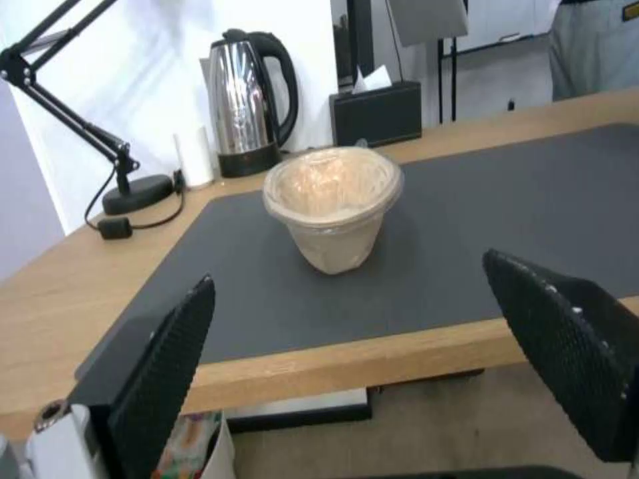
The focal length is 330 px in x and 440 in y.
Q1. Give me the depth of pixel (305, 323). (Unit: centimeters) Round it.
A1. 26 centimeters.

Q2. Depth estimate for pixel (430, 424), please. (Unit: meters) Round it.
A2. It's roughly 1.09 meters from the lens.

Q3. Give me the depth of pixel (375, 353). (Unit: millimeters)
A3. 223 millimeters, roughly.

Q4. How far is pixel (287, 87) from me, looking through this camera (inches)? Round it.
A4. Estimated at 30 inches.

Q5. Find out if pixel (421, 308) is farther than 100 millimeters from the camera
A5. yes

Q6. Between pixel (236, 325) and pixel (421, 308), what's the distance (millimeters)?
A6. About 153 millimeters.

